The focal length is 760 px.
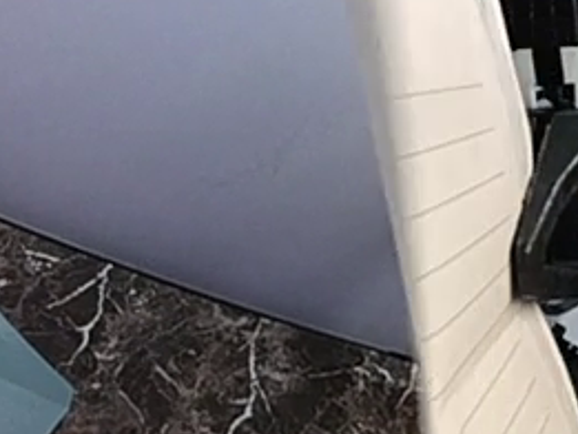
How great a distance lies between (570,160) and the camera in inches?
8.61

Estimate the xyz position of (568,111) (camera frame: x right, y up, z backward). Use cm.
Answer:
(9.6, 3.6, -24.7)

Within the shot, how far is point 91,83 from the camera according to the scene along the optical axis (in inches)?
32.33

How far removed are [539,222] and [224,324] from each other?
602 millimetres

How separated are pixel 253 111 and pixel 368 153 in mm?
129

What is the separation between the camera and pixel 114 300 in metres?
0.757

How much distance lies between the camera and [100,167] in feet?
2.805

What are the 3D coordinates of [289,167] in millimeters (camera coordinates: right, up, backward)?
(0, 53, -812)

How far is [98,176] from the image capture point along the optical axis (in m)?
0.860

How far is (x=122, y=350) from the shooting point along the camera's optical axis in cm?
68.6

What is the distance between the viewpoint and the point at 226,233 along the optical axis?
0.853m

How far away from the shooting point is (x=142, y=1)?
77.7 cm

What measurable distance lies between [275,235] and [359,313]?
13.0 cm

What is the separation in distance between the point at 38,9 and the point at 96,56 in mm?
89

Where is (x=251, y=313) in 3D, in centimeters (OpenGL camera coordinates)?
(-4.1, -10.2, -80.9)

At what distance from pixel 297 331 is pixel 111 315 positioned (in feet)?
0.639

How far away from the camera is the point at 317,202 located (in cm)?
82.0
